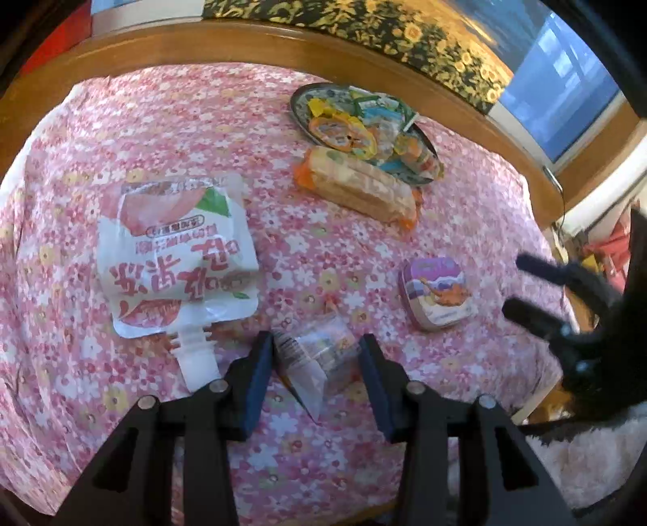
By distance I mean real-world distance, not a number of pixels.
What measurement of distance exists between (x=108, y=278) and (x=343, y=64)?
12.67 inches

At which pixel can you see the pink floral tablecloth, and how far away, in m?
(465, 211), 0.236 m

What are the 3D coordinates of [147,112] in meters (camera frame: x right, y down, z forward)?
(-0.159, -0.156, 0.158)

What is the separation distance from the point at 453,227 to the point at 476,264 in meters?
0.043

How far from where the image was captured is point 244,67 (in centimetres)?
19.8

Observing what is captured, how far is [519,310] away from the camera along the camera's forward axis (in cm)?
11.6

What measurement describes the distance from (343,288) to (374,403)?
71 mm

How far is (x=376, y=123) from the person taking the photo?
7.79 inches

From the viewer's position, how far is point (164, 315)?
86 millimetres

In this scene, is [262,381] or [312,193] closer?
[262,381]

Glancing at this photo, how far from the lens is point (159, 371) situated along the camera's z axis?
0.087m

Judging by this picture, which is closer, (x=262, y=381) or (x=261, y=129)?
(x=262, y=381)

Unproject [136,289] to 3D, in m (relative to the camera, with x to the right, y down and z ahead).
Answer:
(-0.069, 0.005, 0.078)

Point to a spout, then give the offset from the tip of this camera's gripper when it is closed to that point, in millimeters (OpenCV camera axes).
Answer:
[197, 361], offset (-46, 0, -43)

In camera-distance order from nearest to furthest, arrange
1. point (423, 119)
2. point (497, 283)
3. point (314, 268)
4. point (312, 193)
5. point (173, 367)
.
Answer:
1. point (173, 367)
2. point (314, 268)
3. point (312, 193)
4. point (497, 283)
5. point (423, 119)

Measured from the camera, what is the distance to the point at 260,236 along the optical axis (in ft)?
0.451

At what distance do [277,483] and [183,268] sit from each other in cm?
9.5

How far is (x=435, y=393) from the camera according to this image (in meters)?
0.070

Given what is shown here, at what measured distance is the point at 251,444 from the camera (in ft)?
0.264
